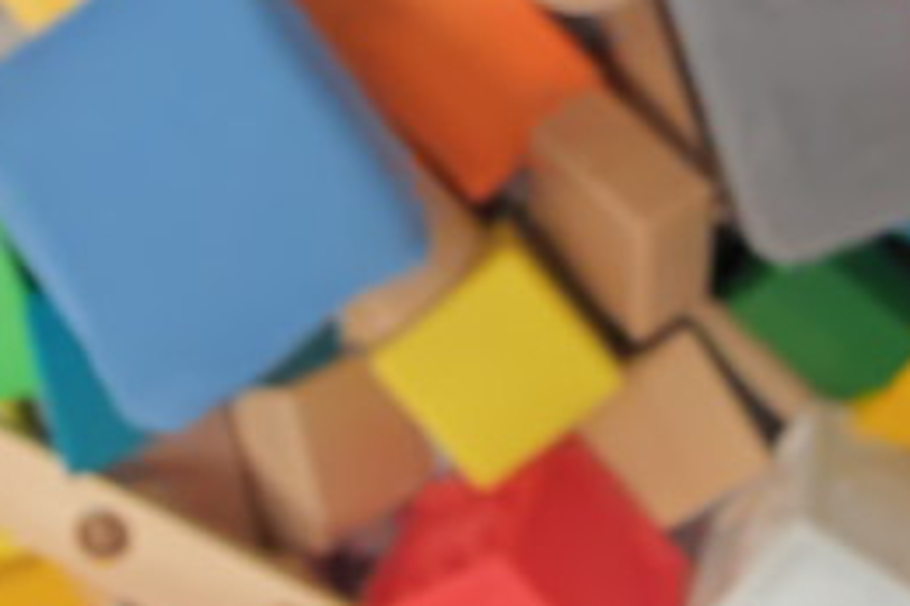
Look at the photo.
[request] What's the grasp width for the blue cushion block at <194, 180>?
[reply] My estimate is 7.7 cm.
